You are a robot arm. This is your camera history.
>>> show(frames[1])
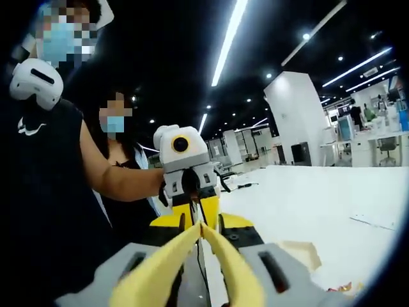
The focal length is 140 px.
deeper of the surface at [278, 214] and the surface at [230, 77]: the surface at [230, 77]
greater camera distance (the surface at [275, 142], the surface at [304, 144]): the surface at [275, 142]
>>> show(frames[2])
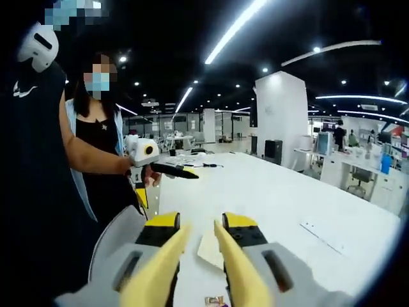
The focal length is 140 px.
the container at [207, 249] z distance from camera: 0.37m
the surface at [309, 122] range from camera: 4.94m
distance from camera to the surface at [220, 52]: 1.94m
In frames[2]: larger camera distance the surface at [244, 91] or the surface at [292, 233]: the surface at [244, 91]
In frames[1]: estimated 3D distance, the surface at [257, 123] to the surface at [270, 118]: 2.07m
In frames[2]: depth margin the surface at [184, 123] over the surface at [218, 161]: 4.51m
